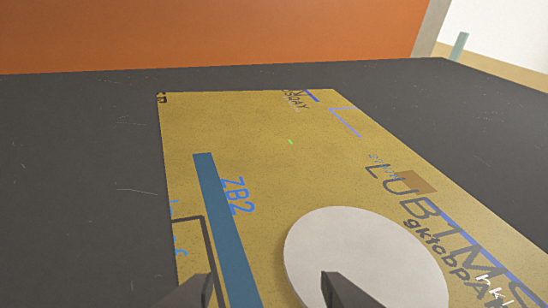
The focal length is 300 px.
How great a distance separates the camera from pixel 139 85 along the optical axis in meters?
0.407

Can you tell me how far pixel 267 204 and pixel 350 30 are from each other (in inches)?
24.66

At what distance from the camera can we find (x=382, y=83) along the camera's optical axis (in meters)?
0.541

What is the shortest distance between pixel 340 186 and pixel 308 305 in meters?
0.123

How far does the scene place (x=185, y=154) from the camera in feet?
0.930

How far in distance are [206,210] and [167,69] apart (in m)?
0.319

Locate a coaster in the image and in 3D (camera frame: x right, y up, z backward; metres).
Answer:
(361, 259), at (0.058, -0.070, -0.200)

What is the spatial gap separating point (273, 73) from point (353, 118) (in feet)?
0.600

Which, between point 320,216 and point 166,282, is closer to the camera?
point 166,282

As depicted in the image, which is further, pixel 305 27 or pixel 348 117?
pixel 305 27

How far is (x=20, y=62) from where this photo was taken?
465 mm

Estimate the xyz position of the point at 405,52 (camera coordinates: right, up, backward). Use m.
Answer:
(0.375, 0.289, -0.867)

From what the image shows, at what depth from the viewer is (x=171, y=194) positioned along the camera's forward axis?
236 millimetres

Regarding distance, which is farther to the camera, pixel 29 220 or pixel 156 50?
pixel 156 50

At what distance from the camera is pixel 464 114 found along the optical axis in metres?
0.461

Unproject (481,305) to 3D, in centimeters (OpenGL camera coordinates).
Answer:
(12.7, -9.3, -18.6)

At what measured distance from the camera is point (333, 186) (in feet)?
0.882

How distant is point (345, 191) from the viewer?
266 mm
